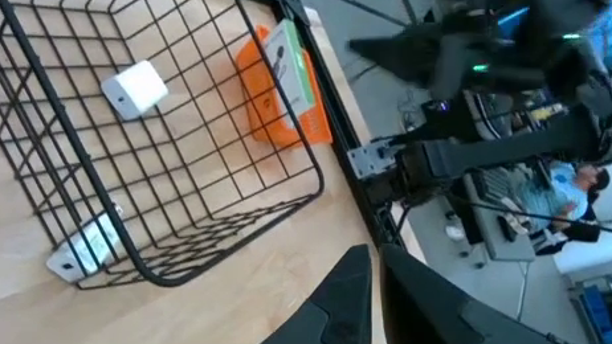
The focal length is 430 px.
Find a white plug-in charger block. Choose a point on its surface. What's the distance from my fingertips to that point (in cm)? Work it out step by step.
Where the fingertips would meet: at (371, 258), depth ≈ 11.0 cm
White plug-in charger block: at (135, 90), depth ≈ 38.6 cm
Ahead = object depth − fingertip depth = 38.6 − 11.0 = 27.6 cm
Right of the fingertips ≈ -18.8 cm
Down from the fingertips ≈ -10.3 cm
Distance = √(ahead² + right² + down²) = √(27.6² + (-18.8)² + (-10.3)²) = 34.9 cm
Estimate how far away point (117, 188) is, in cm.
36.7
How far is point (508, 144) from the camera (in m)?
0.667
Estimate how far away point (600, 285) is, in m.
5.006
